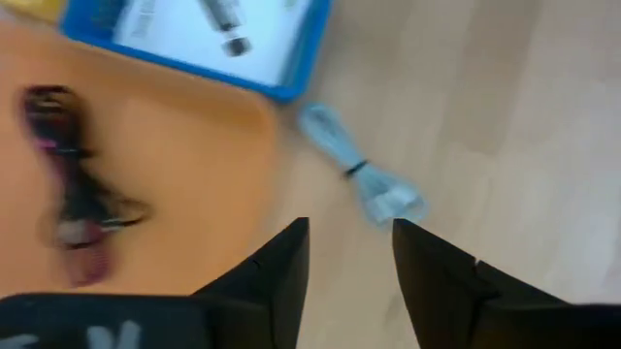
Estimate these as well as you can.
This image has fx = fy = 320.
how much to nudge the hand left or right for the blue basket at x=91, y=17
Left by 149 mm.
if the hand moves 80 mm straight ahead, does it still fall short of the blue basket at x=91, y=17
Yep.
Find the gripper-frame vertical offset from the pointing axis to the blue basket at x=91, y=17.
Up by 83 mm.
